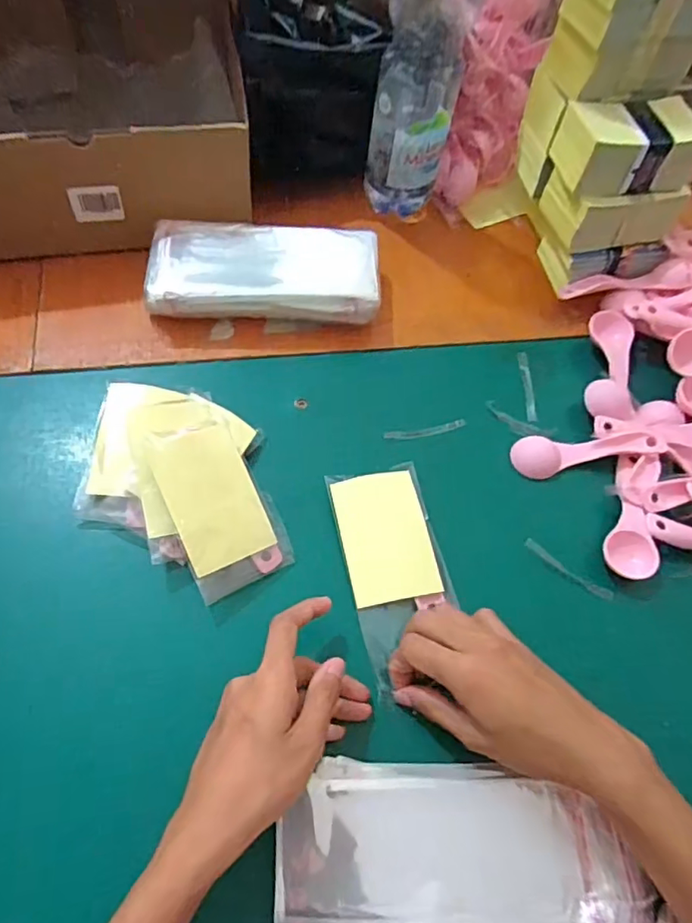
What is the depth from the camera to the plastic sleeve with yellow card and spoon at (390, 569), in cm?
38.8
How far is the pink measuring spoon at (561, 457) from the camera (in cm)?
43.8
